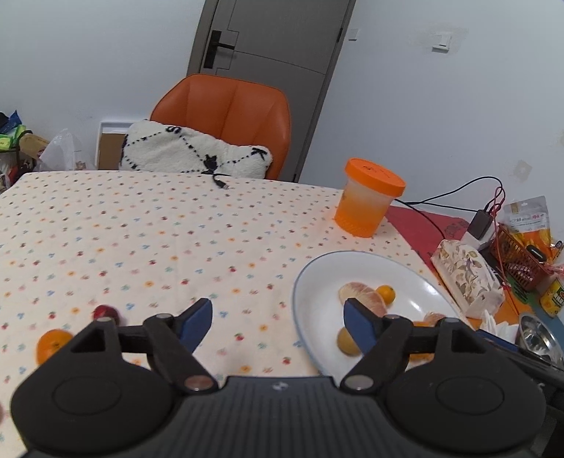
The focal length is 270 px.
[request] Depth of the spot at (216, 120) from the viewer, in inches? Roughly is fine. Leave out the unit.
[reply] 33
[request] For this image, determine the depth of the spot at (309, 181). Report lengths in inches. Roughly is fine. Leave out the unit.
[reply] 71
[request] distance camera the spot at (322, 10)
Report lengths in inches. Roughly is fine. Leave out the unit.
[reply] 50
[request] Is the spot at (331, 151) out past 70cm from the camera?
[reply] yes
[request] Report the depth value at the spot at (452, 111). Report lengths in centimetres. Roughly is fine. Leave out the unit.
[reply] 81
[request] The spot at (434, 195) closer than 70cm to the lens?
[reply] no
